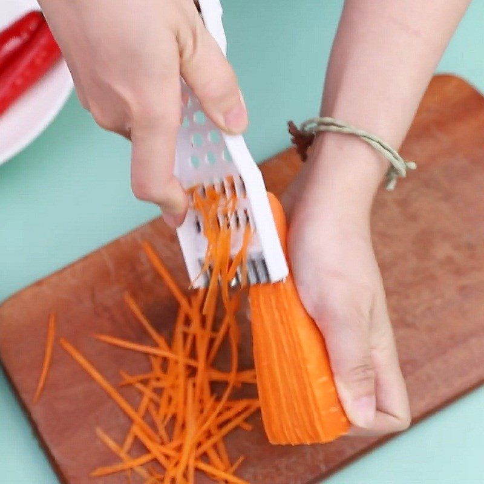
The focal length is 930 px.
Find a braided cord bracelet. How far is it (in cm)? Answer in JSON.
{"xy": [344, 128], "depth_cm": 49.4}
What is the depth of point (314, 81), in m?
0.692
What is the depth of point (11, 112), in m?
0.623
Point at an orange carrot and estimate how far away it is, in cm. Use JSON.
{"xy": [293, 363], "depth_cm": 46.5}
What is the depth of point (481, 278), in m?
0.577
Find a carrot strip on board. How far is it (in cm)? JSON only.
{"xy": [107, 388], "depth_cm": 56.2}
